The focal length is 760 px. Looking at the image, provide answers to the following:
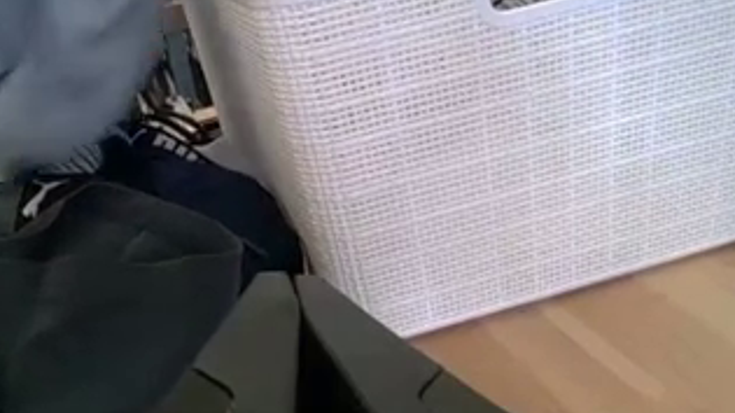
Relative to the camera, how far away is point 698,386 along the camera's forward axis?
365 mm

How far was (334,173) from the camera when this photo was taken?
1.182 feet

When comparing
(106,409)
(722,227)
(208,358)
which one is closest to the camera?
(208,358)

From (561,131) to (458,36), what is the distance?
0.076 meters

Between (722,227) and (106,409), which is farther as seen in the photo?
(722,227)

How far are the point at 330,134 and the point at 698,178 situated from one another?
204 millimetres

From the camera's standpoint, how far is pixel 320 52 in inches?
13.02

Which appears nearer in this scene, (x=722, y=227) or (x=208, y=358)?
(x=208, y=358)

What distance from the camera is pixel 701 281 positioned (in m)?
0.441

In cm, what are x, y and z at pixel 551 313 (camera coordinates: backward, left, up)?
(-42.4, -9.3, -5.6)

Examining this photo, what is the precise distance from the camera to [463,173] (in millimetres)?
380

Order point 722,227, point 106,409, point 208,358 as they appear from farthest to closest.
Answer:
1. point 722,227
2. point 106,409
3. point 208,358

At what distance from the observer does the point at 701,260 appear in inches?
18.08

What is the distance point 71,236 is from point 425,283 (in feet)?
0.632

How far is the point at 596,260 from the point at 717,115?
0.093 meters

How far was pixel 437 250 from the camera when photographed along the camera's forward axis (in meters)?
0.398

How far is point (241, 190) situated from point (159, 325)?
0.107 metres

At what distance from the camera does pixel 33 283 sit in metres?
0.367

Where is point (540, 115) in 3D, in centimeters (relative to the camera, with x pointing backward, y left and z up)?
(-37.9, -7.9, 4.4)

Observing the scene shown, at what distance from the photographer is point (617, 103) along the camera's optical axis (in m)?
0.390

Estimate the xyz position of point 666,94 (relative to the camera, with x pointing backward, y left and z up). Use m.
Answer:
(-0.398, -0.141, 0.055)

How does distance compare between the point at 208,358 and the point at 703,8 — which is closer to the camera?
the point at 208,358

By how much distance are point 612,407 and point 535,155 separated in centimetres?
12.0
